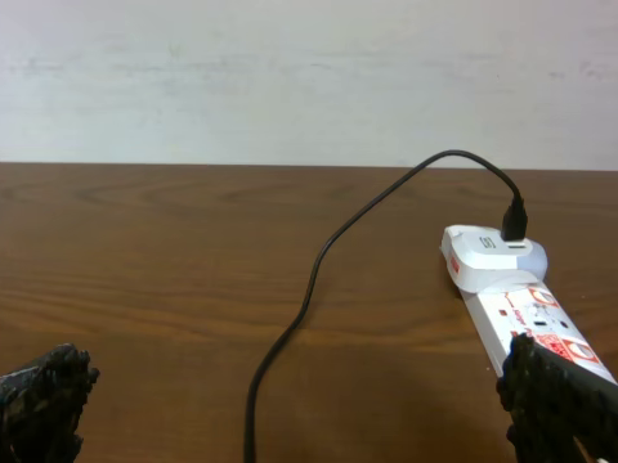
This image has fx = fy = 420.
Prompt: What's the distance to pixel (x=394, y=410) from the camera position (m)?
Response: 0.273m

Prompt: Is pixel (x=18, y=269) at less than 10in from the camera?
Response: no

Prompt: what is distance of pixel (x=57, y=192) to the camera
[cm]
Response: 54.8cm

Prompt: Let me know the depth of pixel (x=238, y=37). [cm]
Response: 53.2cm

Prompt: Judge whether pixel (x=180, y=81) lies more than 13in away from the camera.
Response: yes

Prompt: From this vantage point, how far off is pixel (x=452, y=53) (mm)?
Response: 539mm

